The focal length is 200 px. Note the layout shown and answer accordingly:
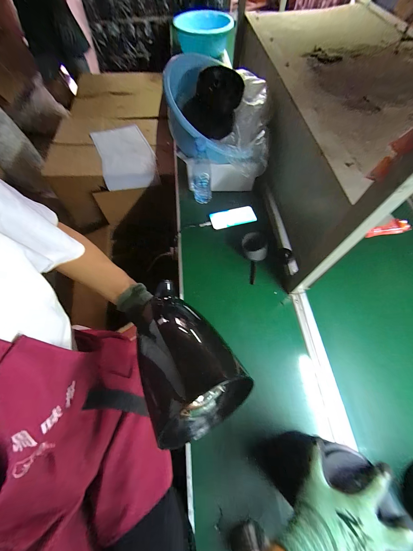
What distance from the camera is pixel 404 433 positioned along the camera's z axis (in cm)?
46.7

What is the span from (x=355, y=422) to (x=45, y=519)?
0.671 m

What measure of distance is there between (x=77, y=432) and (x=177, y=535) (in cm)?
27.6

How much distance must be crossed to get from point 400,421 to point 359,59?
3.475 ft

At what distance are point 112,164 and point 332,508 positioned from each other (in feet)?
4.620

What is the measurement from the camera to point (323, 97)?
0.547 metres

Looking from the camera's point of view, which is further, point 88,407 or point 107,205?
point 107,205

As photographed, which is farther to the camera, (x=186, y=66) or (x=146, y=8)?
(x=146, y=8)

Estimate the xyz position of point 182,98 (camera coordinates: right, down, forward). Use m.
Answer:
(-0.082, -0.611, 0.706)

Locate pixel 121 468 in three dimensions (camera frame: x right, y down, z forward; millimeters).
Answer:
(-152, 343, 364)

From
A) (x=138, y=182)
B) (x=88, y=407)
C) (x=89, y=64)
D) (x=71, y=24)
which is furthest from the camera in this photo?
(x=89, y=64)

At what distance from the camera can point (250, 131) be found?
2.174 ft

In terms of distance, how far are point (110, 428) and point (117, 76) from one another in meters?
1.932

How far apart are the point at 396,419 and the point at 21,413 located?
0.725 m

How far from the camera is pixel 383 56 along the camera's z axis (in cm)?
67.7

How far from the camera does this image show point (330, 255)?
42.2cm

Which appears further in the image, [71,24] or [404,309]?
[71,24]

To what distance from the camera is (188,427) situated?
27.6 centimetres

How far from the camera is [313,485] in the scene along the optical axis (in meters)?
0.275

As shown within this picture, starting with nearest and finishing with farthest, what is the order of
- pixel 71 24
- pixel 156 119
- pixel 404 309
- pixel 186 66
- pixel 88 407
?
pixel 88 407 < pixel 404 309 < pixel 186 66 < pixel 156 119 < pixel 71 24

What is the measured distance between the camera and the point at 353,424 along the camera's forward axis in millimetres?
515

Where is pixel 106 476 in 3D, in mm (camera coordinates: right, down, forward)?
(-173, 348, 354)

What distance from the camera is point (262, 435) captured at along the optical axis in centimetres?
46.9
